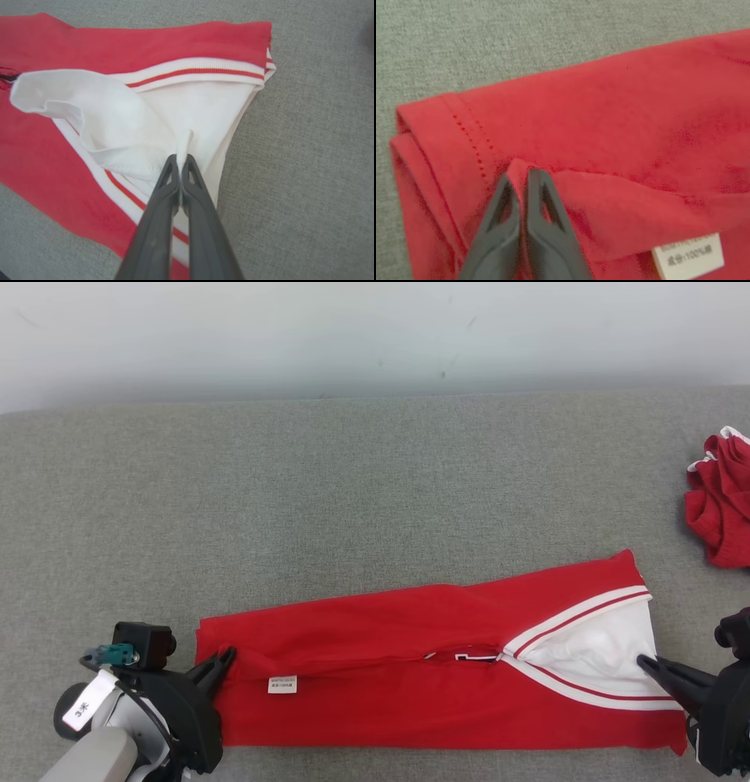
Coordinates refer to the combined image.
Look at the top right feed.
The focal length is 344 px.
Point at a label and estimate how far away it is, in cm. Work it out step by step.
Position in the image: (688, 258)
Opposite edges: (685, 241), (694, 278)
Size in pixels = √((694 - 685)² + (278 - 241)²) = 38 px
True size ≈ 1.2 cm
Depth = focal length × true size / size in pixels = 344 × 1.2 / 38 = 10.9 cm
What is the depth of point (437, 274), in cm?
9.3
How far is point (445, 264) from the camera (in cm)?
9.5
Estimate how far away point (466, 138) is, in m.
0.106
